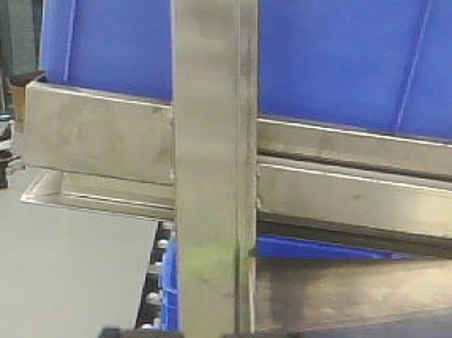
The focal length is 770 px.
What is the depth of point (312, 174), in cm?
60.6
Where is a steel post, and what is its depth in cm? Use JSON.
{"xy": [214, 95], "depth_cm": 58.3}
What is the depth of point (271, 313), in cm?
51.7
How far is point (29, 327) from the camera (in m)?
2.193
